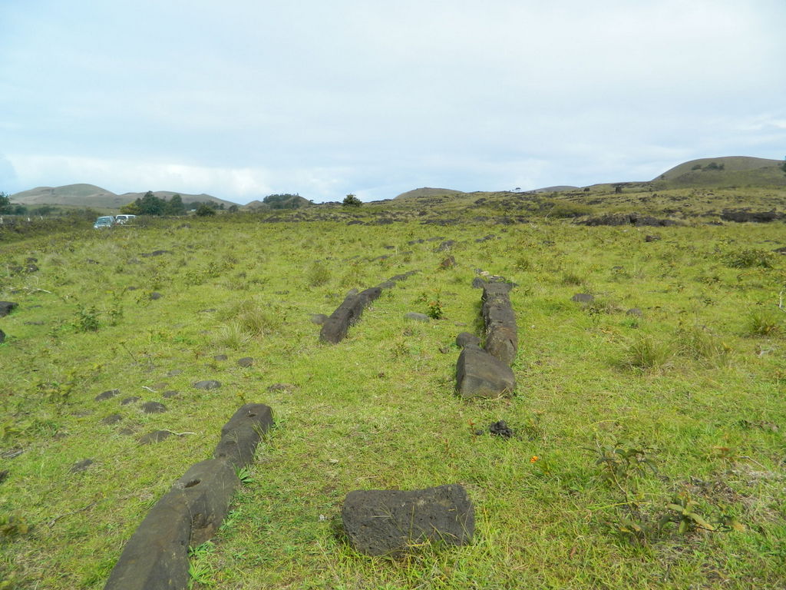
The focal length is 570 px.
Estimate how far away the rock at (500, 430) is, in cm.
390.9
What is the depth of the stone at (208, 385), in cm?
480.0
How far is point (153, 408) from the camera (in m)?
4.394
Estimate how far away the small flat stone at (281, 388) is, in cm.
484.4
